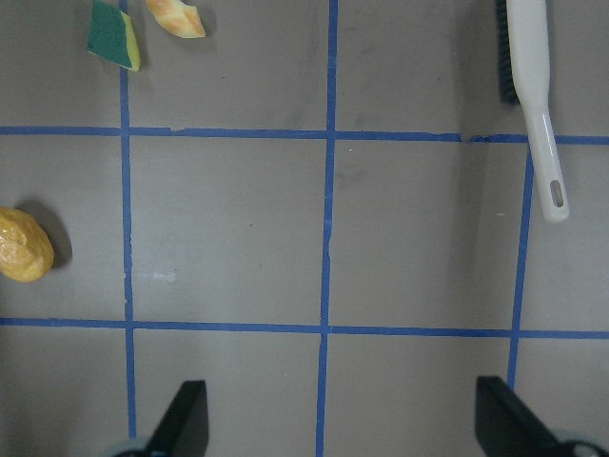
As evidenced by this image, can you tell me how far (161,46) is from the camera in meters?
0.516

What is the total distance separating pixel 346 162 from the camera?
53.0 centimetres

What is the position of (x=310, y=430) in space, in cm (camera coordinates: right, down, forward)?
(0.1, 26.6, 57.0)

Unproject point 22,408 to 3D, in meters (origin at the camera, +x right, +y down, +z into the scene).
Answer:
(-0.376, 0.240, 0.570)

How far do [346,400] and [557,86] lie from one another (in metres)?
0.462

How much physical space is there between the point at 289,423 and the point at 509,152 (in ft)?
1.430

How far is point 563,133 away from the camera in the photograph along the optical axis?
1.716ft

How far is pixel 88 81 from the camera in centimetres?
52.1

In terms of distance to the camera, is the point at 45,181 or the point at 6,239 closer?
the point at 6,239

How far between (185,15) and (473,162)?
0.374 m

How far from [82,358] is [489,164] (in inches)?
22.20

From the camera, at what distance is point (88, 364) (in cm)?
56.2

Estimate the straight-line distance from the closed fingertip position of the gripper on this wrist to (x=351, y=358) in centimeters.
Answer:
41.5

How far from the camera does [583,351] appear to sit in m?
0.554

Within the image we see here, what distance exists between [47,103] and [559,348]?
0.699 meters

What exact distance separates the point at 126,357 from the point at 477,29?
58.6 cm

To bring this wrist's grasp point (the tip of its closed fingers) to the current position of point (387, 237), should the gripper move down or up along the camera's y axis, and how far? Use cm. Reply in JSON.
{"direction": "up", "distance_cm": 4.5}

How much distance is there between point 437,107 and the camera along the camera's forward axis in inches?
20.51

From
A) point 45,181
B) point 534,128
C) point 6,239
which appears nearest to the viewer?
point 534,128

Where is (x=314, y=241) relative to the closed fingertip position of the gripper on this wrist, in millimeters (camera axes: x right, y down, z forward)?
(-6, -41, 381)

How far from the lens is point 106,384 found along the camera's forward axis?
565 millimetres

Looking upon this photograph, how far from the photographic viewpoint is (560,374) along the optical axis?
0.558 meters

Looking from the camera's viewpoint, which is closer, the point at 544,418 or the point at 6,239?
the point at 6,239

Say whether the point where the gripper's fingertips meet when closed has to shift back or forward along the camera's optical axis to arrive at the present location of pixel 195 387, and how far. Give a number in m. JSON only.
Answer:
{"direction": "back", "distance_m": 0.022}

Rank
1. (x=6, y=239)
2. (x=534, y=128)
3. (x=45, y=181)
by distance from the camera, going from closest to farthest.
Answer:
(x=534, y=128) → (x=6, y=239) → (x=45, y=181)

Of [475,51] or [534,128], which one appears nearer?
[534,128]

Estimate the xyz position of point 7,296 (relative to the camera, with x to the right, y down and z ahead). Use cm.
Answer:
(-38.4, 9.0, 55.4)
